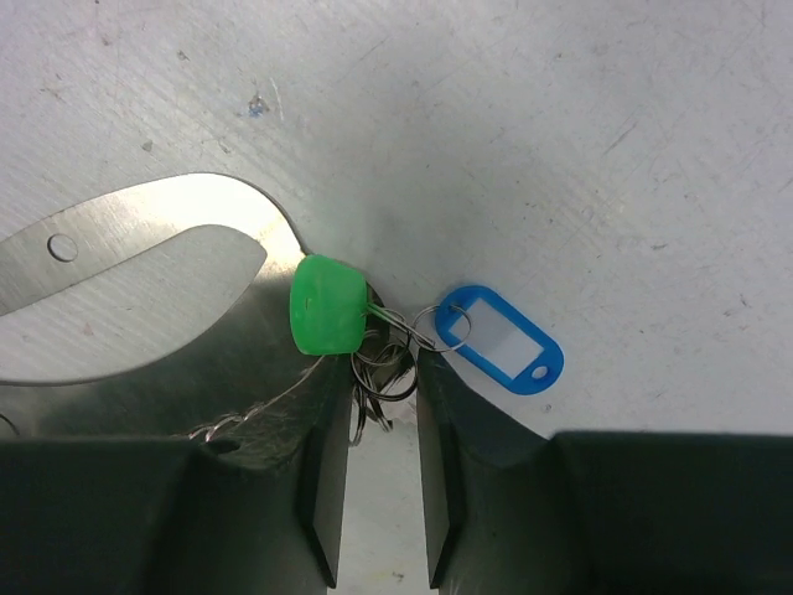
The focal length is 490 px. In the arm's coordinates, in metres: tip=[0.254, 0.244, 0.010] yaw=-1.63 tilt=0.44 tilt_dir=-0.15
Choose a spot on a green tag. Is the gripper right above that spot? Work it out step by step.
Green tag: at (328, 296)
Spot straight below the gripper: (384, 349)
Gap right in the picture ≈ -0.015 m
Gap up in the picture ≈ 0.022 m
Picture right, in the arm's axes = (cos(yaw), sin(yaw)) = (cos(-1.63), sin(-1.63)) = (-0.059, -0.998)
Picture up, in the arm's axes = (-sin(yaw), cos(yaw)) = (0.998, -0.059)
Move = gap right * picture right + gap up * picture up = -0.015 * (-0.059, -0.998) + 0.022 * (0.998, -0.059) = (0.023, 0.014) m
Goal = tip + move = (0.254, 0.244) + (0.023, 0.014) = (0.277, 0.258) m
Length of the move = sqrt(0.023^2 + 0.014^2) = 0.027 m
Lined up (within 0.02 m)? 0.027 >= 0.02, so no
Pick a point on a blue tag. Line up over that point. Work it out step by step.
Blue tag: at (540, 372)
Spot straight below the gripper: (384, 349)
Gap right in the picture ≈ 0.052 m
Gap up in the picture ≈ -0.011 m
Picture right, in the arm's axes = (cos(yaw), sin(yaw)) = (cos(-1.63), sin(-1.63)) = (-0.059, -0.998)
Picture up, in the arm's axes = (-sin(yaw), cos(yaw)) = (0.998, -0.059)
Move = gap right * picture right + gap up * picture up = 0.052 * (-0.059, -0.998) + (-0.011) * (0.998, -0.059) = (-0.014, -0.051) m
Goal = tip + move = (0.254, 0.244) + (-0.014, -0.051) = (0.240, 0.193) m
Length of the move = sqrt((-0.014)^2 + (-0.051)^2) = 0.053 m
Already lined up (within 0.02 m)? 0.053 >= 0.02, so no
